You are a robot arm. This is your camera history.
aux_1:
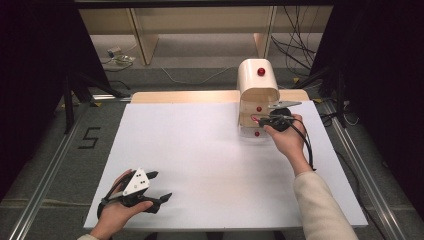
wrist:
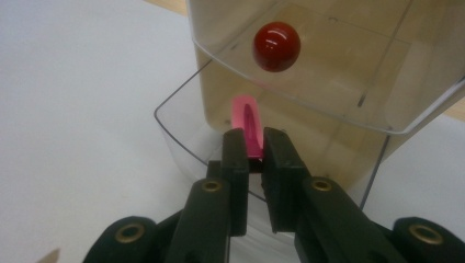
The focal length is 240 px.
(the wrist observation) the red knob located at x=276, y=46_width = 1.7 cm
